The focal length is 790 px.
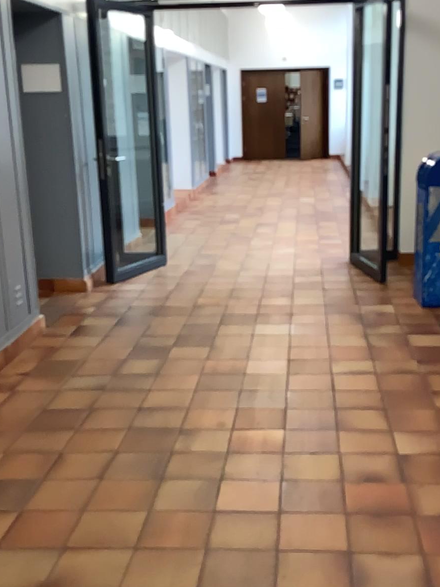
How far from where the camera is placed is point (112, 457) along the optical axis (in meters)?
3.49

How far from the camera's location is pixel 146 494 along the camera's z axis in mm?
3147

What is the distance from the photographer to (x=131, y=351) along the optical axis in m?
4.90

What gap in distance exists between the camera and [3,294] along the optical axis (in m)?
4.85

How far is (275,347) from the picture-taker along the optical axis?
16.1 ft

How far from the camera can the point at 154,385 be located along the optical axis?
14.2 feet

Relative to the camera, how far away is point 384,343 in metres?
4.91

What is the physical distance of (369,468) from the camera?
3.30 m

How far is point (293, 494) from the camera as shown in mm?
3100
